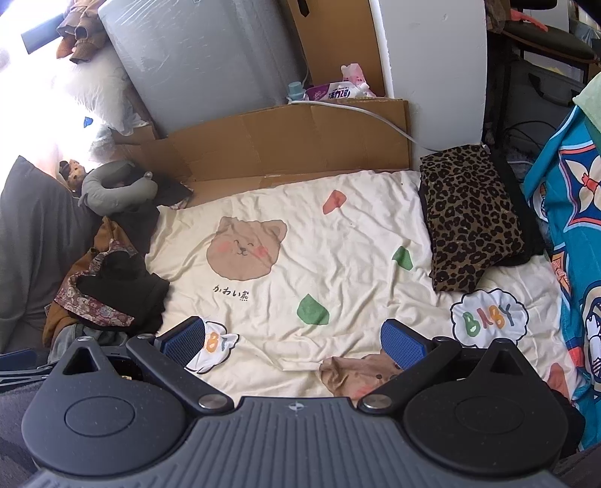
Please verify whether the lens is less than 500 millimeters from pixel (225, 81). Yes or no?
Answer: no
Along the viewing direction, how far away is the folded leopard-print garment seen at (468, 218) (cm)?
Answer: Its depth is about 47.7 centimeters.
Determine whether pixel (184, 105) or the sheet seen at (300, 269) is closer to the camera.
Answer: Looks like the sheet seen at (300, 269).
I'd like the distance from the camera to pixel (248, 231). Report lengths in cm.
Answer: Approximately 71.2 centimeters.
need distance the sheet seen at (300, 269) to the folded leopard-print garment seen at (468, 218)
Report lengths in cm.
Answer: 37.0 centimeters
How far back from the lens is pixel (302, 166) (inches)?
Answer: About 31.6 inches.
